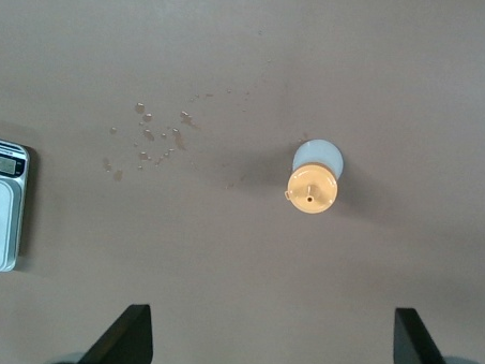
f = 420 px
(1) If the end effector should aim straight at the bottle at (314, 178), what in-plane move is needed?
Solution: Right 0.025 metres, up 0.014 metres
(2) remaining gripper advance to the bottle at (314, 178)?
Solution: 0.276 metres
